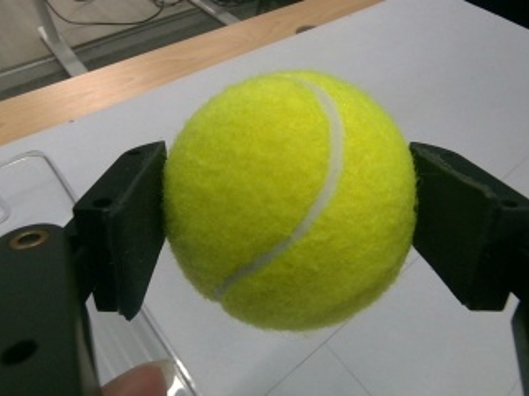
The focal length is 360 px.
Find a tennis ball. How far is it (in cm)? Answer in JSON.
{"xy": [290, 182], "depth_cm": 8.0}
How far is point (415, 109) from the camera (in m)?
0.384
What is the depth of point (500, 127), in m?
0.376
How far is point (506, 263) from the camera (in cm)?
7.9
